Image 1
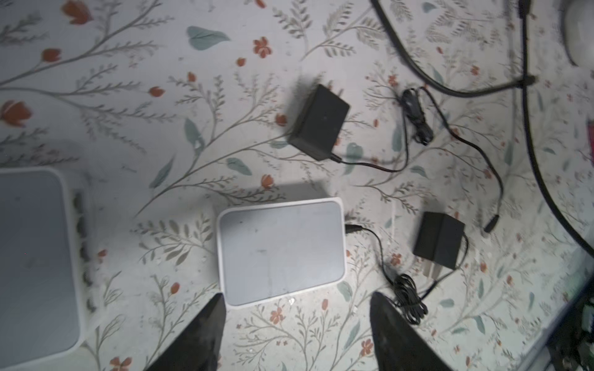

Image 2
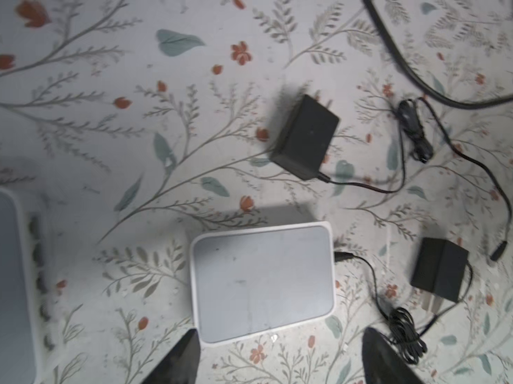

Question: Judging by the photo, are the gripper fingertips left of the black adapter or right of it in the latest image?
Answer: left

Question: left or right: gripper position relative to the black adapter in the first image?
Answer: left

